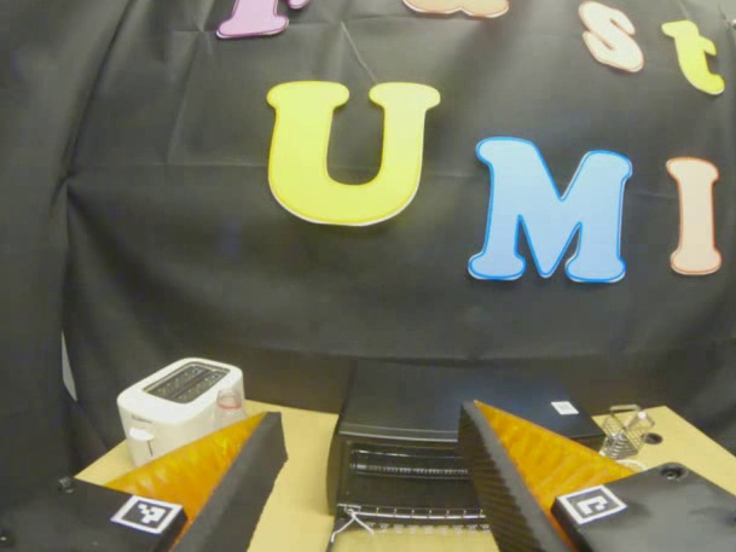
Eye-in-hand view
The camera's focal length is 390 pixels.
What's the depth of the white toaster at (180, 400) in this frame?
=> Close to 51 cm.
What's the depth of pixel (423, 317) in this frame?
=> Close to 78 cm.
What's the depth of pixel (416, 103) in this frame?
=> Close to 72 cm.
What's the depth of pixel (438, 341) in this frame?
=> Close to 78 cm.
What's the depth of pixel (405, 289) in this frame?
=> Close to 77 cm.
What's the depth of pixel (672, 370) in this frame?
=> Close to 76 cm.
